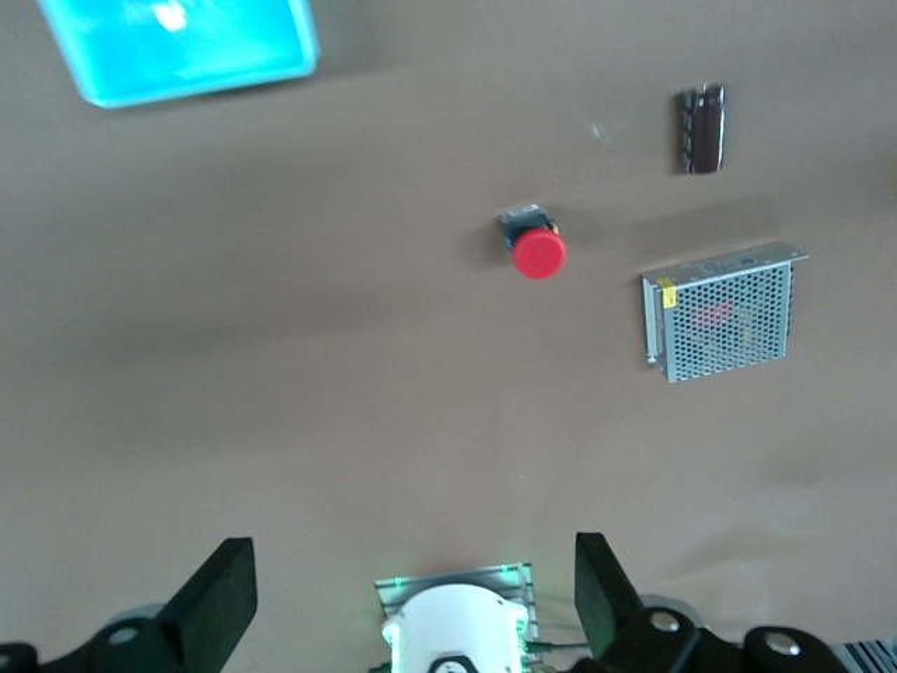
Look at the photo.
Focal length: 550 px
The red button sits 395 millimeters from the camera.
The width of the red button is 38 millimeters.
